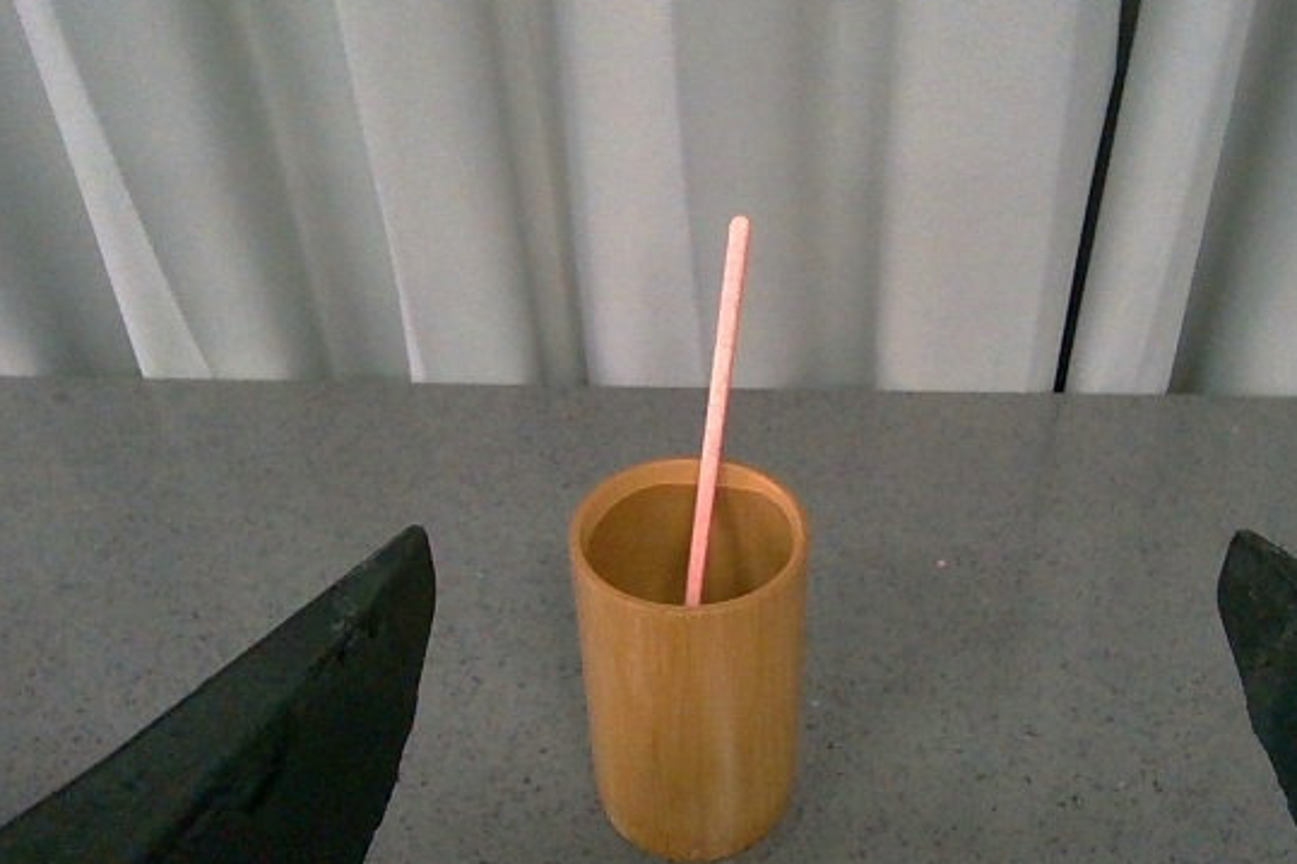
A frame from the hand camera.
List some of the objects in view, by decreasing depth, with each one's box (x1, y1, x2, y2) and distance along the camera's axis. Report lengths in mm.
1. pink stick: [686, 214, 751, 606], 350 mm
2. orange cup: [570, 457, 809, 862], 314 mm

